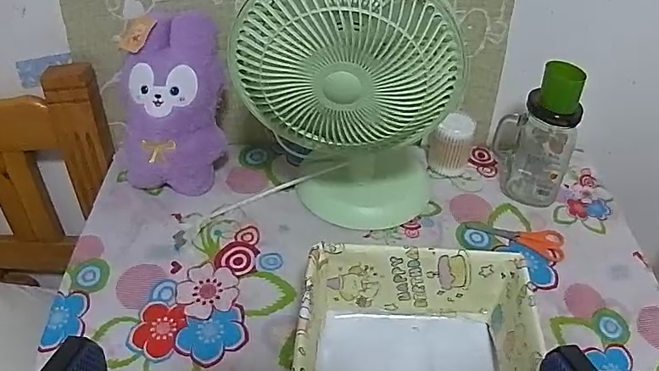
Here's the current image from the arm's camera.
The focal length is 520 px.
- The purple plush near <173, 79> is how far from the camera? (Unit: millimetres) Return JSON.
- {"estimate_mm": 600}
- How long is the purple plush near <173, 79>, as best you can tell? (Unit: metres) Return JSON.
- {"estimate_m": 0.217}
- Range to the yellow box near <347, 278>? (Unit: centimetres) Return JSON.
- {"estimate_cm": 48.4}
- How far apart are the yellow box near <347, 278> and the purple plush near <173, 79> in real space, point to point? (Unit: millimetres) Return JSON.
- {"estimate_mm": 317}
